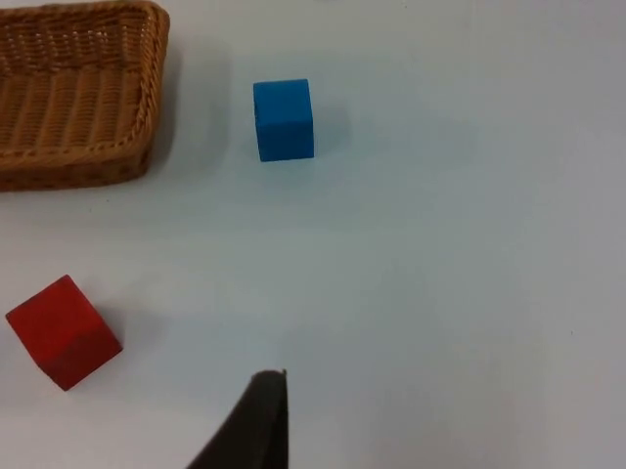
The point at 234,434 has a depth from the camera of 9 cm.
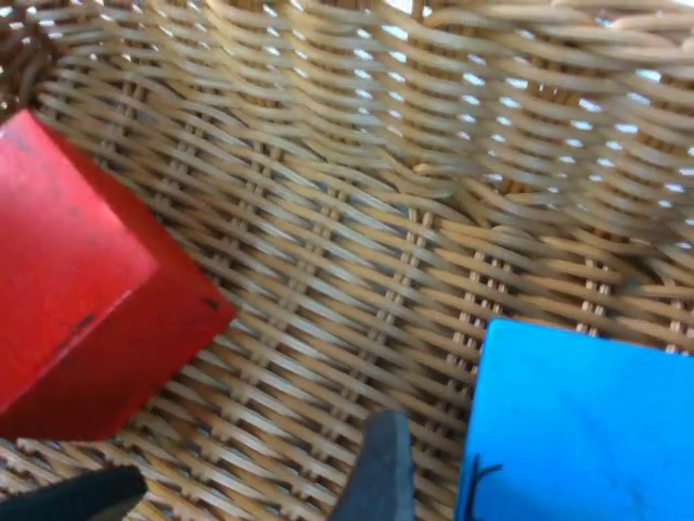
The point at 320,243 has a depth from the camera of 18 cm.
